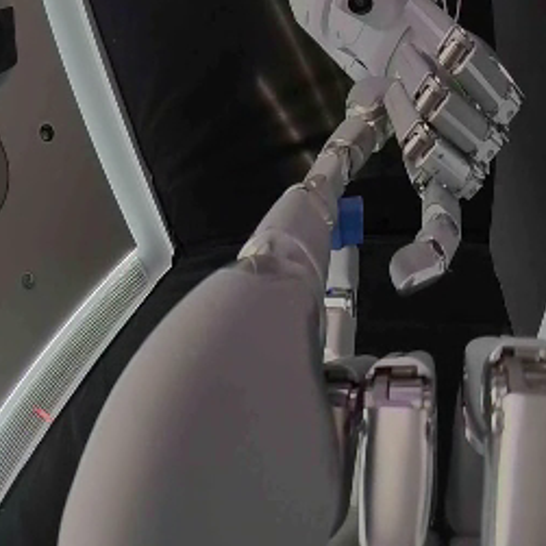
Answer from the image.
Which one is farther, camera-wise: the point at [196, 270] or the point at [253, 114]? The point at [196, 270]
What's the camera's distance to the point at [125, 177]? 146 cm
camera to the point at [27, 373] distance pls 110 cm
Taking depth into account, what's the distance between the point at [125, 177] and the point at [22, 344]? 86 cm
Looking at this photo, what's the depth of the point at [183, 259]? 171 cm
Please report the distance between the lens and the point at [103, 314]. 137 cm
